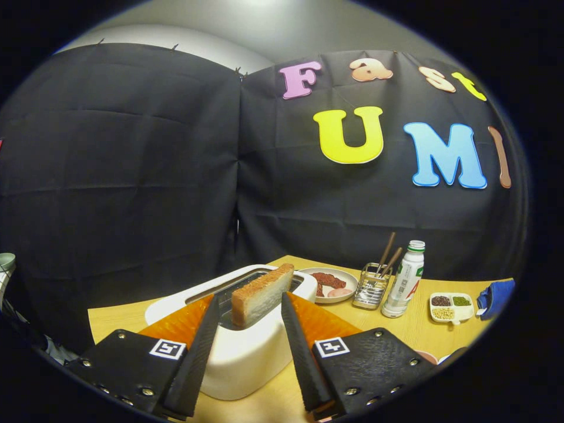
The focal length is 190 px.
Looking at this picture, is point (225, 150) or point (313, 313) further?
point (225, 150)

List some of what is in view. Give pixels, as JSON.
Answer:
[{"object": "pale green cup", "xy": [3, 262]}, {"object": "table", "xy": [418, 331]}]

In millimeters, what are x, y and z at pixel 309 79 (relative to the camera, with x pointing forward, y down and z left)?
(837, -857, -195)

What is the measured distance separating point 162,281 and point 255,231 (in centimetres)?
58.2

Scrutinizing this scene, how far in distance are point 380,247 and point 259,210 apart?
642 millimetres

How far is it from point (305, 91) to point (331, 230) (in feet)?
2.77

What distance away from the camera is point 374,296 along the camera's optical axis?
39.1 cm

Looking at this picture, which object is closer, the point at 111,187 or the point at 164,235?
the point at 111,187

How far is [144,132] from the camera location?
0.62 metres

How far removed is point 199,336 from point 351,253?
2.551ft

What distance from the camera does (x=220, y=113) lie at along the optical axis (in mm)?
947

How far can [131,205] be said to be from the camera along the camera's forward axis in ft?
2.03

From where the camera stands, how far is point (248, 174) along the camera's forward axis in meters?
1.06

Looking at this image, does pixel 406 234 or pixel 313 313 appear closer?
pixel 313 313

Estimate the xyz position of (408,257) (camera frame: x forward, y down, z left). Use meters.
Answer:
(0.331, 0.104, -0.271)

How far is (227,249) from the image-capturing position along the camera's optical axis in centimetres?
107.8

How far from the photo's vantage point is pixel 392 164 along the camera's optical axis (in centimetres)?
66.5

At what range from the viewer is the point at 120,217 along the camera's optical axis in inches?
22.76
